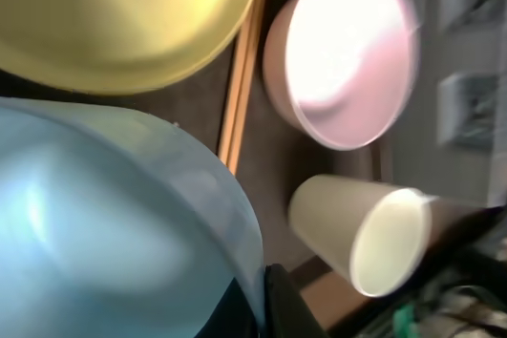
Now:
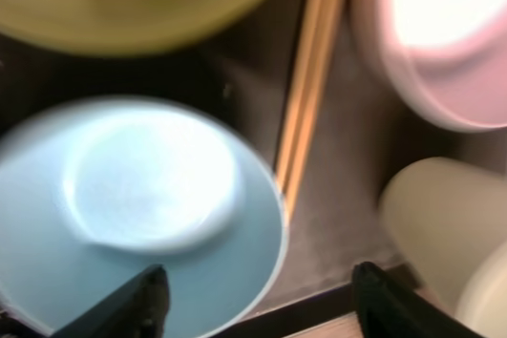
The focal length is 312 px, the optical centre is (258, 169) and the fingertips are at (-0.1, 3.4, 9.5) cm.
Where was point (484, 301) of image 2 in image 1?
[356, 257]
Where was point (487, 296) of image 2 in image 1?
[357, 254]
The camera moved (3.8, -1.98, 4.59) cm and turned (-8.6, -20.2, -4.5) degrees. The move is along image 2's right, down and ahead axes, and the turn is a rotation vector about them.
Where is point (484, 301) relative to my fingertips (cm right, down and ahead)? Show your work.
In image 1: (356, 257)
Lens distortion: small
Corrected for the turn = (356, 257) rotated by (8.6, 20.2, 4.5) degrees = (485, 233)
Parallax in y = 233 - 301 = -68 px
Pixels from centre = 233 - 169 = 64 px
Depth = (focal length * move down - pixels from centre * move ahead) / parallax = (312 * (-1.98) - 64 * 4.59) / (-68) = (-617.76 - 293.76) / (-68) = -911.52 / (-68) = 13.4 cm
Right of the camera: about 9.9 cm
Down from the camera: about 5.7 cm
Offset = (right, down, depth) - fingertips = (9.9, 5.7, 13.4) - (-0.1, 3.4, 9.5) = (10.0, 2.3, 3.9) cm
Between the fingers? no
